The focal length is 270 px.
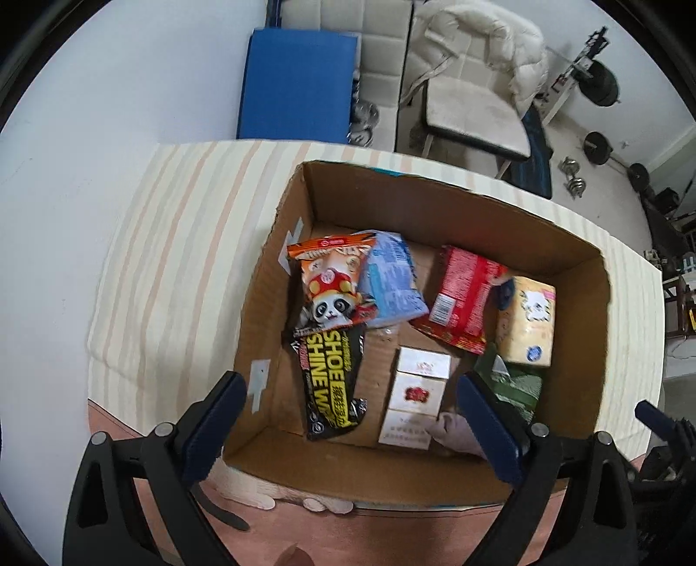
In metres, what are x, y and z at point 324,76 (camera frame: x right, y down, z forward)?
(-0.069, -0.571, 0.524)

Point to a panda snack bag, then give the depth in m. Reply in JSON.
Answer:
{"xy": [330, 287], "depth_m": 0.224}

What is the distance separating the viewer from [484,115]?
75.1 cm

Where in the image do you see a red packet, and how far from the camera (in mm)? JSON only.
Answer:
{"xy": [460, 295], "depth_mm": 262}

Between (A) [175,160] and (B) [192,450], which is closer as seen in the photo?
(B) [192,450]

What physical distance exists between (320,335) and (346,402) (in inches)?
2.63

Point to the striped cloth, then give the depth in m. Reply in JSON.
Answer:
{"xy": [164, 243], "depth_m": 0.309}

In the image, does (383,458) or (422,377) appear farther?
(422,377)

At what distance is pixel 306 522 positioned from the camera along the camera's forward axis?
243mm

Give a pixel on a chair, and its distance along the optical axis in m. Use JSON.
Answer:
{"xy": [475, 109], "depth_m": 0.755}

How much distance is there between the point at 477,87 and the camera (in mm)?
785

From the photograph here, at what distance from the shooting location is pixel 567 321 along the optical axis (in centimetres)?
24.8

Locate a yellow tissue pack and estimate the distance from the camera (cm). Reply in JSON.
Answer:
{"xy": [529, 322], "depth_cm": 23.9}

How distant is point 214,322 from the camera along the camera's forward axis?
0.954 ft

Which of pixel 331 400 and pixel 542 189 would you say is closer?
pixel 331 400

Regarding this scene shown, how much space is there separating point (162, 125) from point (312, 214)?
38.4cm

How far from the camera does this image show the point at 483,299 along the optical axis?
0.256 meters

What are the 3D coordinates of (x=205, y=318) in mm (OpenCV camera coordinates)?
(-178, 28, 291)

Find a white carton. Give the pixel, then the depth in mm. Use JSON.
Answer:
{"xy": [415, 395], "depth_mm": 264}

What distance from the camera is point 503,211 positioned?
208 mm

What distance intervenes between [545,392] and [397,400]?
0.198 meters

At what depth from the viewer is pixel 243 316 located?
0.179m

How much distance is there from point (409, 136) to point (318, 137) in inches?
30.05
